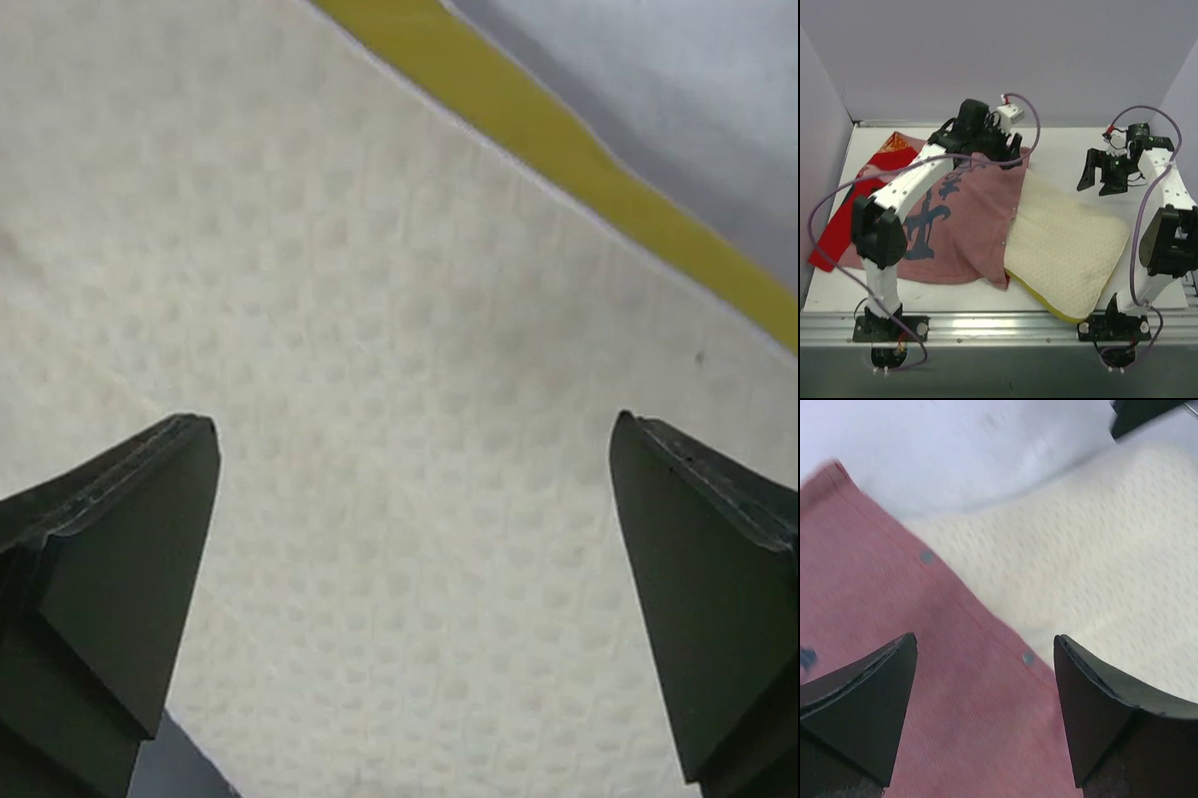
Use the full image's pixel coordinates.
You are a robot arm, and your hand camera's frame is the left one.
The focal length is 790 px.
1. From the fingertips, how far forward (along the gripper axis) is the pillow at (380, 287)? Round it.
Estimated 0.07 m.
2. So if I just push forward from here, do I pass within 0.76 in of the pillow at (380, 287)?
No.
